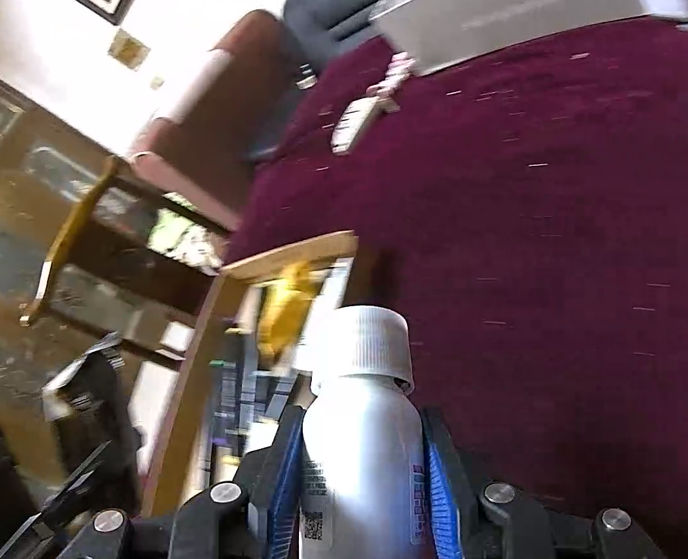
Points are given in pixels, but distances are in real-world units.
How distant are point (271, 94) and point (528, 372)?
63.92 inches

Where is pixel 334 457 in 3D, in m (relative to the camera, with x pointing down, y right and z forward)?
(0.044, -0.003, 0.091)

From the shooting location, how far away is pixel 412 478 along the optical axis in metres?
0.090

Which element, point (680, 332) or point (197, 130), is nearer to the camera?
point (680, 332)

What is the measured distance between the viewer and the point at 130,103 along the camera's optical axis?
2339mm

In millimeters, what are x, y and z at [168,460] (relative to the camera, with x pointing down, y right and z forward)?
(183, -185, 353)

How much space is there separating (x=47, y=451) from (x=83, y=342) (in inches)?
34.68

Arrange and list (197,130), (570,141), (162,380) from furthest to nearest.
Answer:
(162,380), (197,130), (570,141)

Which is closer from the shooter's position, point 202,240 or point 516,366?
point 516,366

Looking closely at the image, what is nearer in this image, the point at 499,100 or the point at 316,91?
the point at 499,100

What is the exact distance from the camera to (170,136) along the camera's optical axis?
1.226m

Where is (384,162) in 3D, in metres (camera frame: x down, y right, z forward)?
(-0.119, 0.039, 0.387)

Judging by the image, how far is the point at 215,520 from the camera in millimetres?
65

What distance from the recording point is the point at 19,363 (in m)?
2.051

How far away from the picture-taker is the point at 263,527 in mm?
67

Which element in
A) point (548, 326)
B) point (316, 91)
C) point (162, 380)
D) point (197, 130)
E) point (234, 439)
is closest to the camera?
point (548, 326)

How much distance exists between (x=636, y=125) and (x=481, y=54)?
21.1cm

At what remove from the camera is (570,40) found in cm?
28.6

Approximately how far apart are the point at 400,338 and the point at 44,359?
3.059 metres

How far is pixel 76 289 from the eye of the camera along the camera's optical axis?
8.374 ft

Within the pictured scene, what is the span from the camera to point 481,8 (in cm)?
30.8

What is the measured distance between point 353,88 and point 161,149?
0.938 meters

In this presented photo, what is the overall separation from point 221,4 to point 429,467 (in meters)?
2.125
